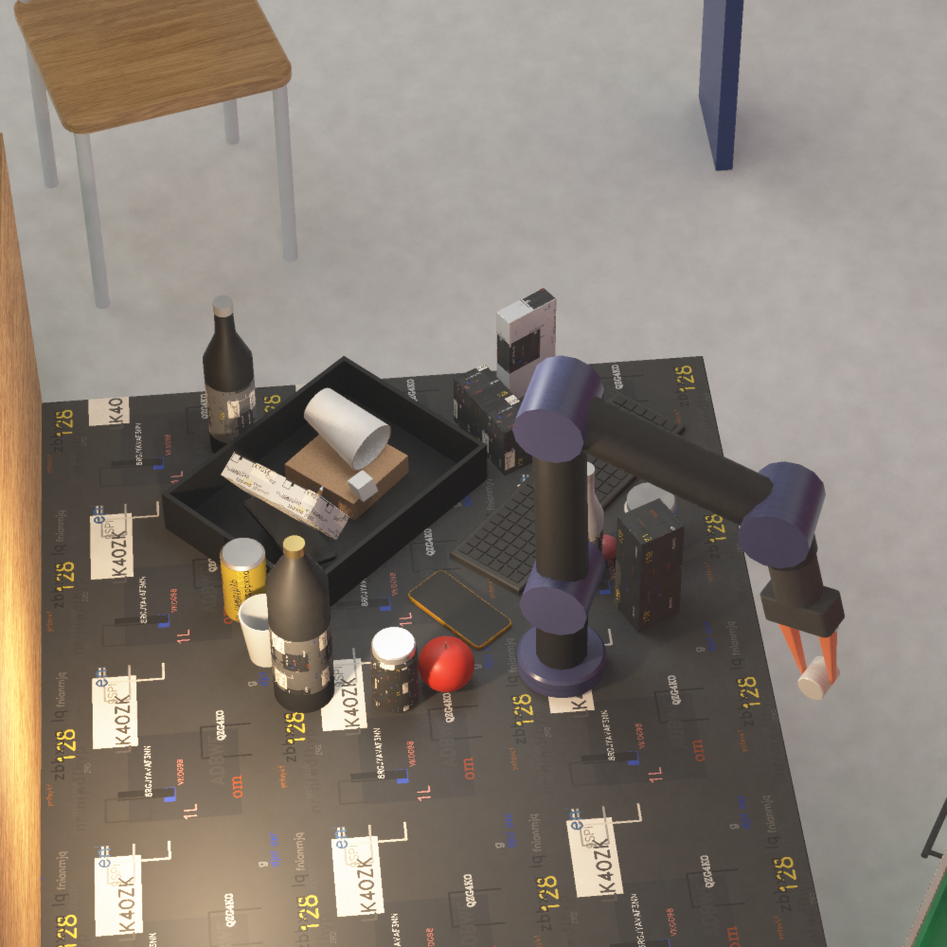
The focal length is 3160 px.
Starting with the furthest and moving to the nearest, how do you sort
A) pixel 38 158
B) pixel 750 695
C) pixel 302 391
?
pixel 38 158, pixel 302 391, pixel 750 695

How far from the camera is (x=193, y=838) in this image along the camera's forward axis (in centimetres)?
438.4

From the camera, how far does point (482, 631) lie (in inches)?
182.56

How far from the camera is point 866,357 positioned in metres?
5.951

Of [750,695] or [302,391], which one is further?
[302,391]

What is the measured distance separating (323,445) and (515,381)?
1.075 ft

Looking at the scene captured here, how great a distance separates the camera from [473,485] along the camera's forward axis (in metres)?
4.840

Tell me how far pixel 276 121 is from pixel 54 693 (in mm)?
1670

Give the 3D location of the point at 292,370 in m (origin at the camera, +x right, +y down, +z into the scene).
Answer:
(-0.341, -0.193, 5.938)

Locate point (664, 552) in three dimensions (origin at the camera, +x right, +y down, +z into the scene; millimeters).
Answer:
(275, 114, 4547)

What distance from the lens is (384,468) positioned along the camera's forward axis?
190.04 inches

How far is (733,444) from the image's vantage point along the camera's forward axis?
579.2 centimetres

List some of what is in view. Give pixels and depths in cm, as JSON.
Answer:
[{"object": "cup", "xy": [348, 428], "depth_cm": 477.3}, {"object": "box", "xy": [649, 564], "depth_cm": 454.7}]

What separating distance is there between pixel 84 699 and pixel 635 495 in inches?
34.06

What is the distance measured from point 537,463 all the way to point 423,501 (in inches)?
19.88

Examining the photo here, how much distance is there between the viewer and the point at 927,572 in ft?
18.263

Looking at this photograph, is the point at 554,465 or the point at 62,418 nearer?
the point at 554,465

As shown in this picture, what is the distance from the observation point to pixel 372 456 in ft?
15.864
